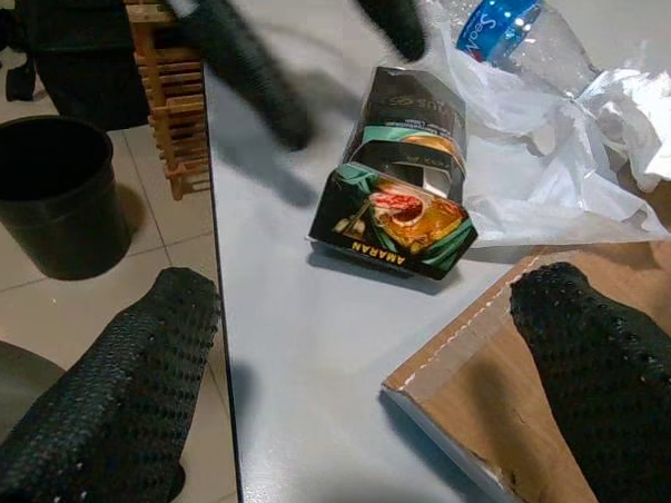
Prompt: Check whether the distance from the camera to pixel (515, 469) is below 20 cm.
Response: yes

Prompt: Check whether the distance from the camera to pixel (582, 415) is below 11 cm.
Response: yes

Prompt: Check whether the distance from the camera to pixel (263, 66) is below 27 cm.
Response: yes

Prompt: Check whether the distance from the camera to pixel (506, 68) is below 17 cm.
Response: no

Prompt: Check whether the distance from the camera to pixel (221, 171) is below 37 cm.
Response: yes

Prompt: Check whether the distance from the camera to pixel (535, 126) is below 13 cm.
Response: no

